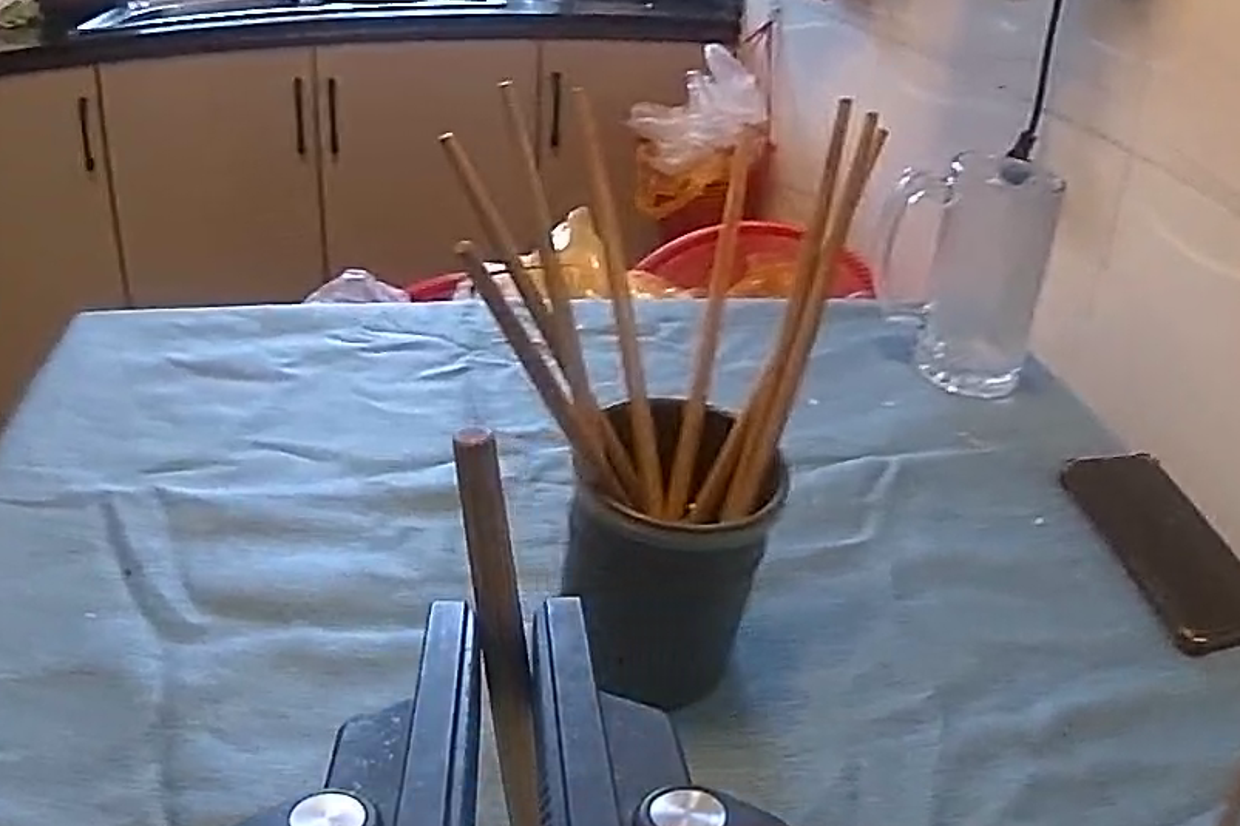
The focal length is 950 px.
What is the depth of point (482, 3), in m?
1.513
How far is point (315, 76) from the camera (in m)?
1.460
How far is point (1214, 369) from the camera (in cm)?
56.3
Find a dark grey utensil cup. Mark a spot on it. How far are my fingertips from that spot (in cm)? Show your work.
Where the fingertips would meet: at (506, 632), depth: about 13.1 cm
Dark grey utensil cup: at (675, 575), depth: about 32.3 cm
Ahead = object depth - fingertip depth = 32.3 - 13.1 = 19.2 cm
Right of the fingertips: about 5.9 cm
Down from the fingertips: about 3.2 cm
Distance = sqrt(ahead^2 + right^2 + down^2) = sqrt(19.2^2 + 5.9^2 + 3.2^2) = 20.3 cm
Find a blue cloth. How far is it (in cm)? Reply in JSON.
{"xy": [237, 528], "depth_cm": 45.2}
